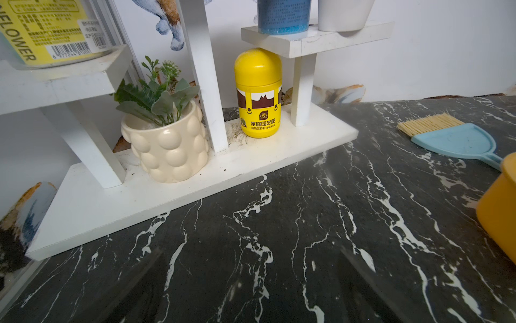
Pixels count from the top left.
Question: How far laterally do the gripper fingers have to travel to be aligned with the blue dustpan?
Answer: For the blue dustpan: 339 mm right.

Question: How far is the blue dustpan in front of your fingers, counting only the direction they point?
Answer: About 204 mm, forward only.

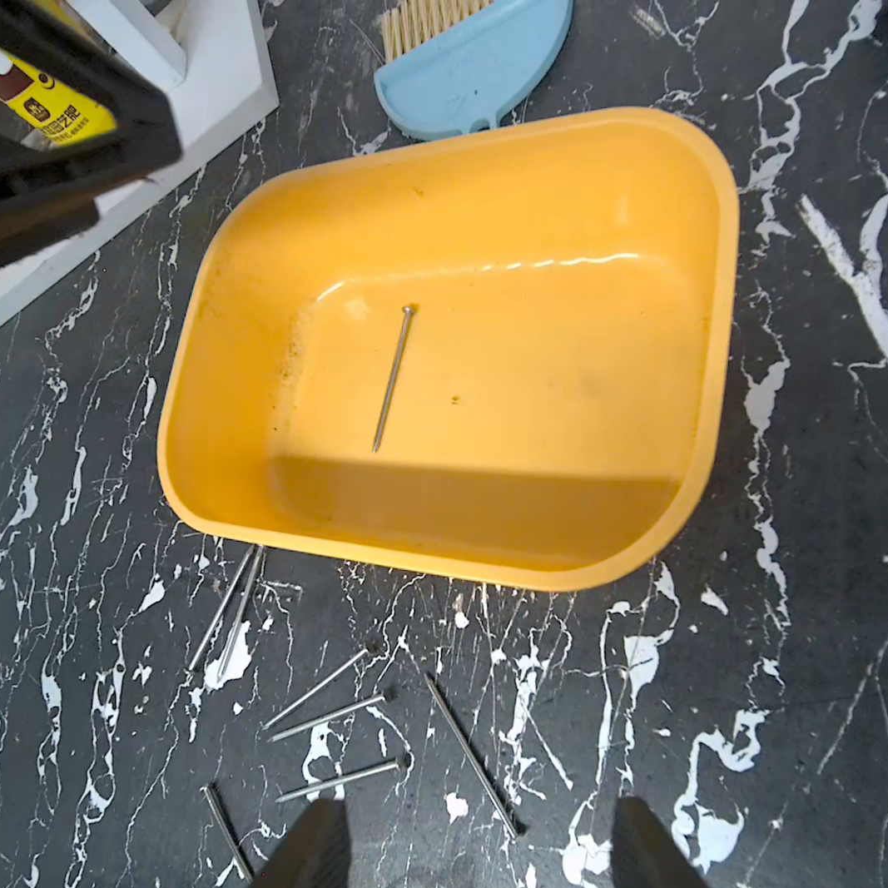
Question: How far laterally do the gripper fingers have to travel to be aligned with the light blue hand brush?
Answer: For the light blue hand brush: 7 mm left.

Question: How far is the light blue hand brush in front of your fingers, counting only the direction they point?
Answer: About 341 mm, forward only.

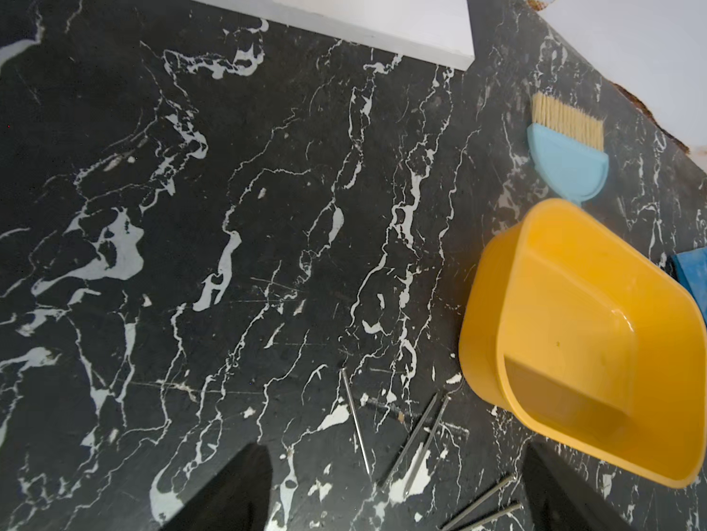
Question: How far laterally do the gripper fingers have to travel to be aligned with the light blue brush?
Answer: For the light blue brush: 179 mm right.

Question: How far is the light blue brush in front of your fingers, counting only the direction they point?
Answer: About 316 mm, forward only.

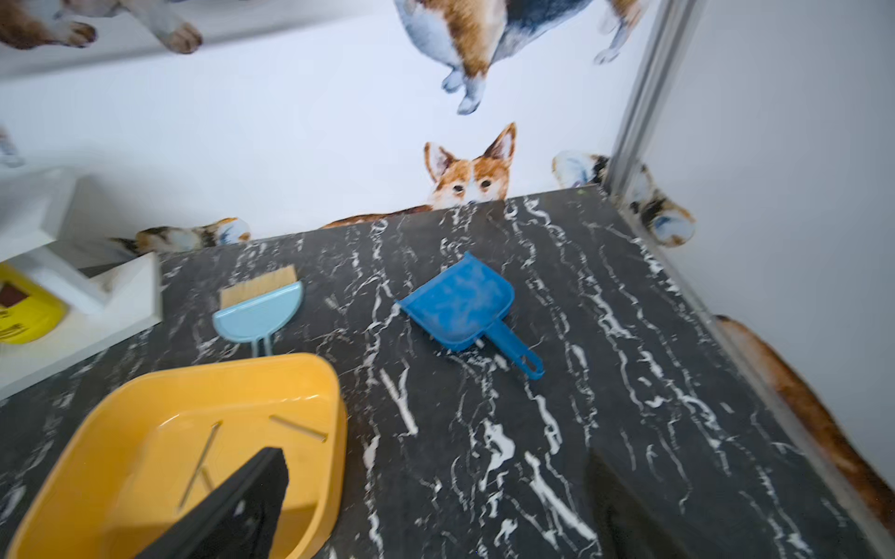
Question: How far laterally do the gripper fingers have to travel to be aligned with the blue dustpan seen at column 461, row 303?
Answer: For the blue dustpan seen at column 461, row 303: 32 mm right.

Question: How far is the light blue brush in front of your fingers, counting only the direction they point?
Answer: About 324 mm, forward only.

